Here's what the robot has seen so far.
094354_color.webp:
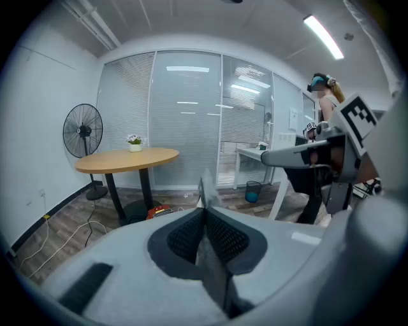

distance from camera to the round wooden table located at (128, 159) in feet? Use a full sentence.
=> The camera is separated from the round wooden table located at (128, 159) by 1.9 feet.
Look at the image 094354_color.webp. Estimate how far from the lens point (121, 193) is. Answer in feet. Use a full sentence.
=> From the look of it, point (121, 193) is 4.1 feet from the camera.
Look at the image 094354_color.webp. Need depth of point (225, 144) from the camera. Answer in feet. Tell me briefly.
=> From the lens, point (225, 144) is about 4.9 feet away.
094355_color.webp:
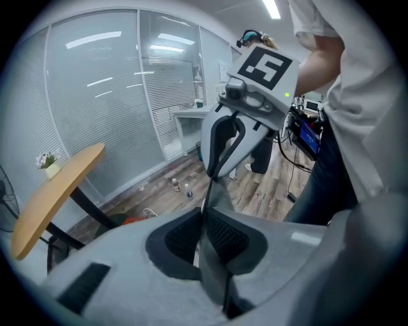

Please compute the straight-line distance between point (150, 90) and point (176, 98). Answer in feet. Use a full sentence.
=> A string stretched from point (150, 90) to point (176, 98) would measure 1.3 feet.
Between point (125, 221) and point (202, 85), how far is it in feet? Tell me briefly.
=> As the crow flies, point (202, 85) to point (125, 221) is 6.7 feet.
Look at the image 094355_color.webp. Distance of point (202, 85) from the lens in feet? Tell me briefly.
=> The picture puts point (202, 85) at a depth of 4.8 feet.
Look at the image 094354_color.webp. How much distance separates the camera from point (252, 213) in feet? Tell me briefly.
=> The depth of point (252, 213) is 3.5 feet.
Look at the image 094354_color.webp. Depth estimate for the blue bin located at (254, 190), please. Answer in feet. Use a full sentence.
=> The range from the camera to the blue bin located at (254, 190) is 4.3 feet.
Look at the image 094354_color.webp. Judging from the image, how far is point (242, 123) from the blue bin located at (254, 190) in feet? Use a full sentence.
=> The blue bin located at (254, 190) lies at a distance from point (242, 123) of about 3.6 feet.
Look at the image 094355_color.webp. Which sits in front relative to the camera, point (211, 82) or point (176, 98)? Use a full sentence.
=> Of point (176, 98) and point (211, 82), the one nearer the lens is point (176, 98).
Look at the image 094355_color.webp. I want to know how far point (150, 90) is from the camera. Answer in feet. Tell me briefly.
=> Looking through the camera, point (150, 90) is about 3.0 feet away.
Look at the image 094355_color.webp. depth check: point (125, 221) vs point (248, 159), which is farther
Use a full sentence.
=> Of point (125, 221) and point (248, 159), the one with the larger depth is point (248, 159).
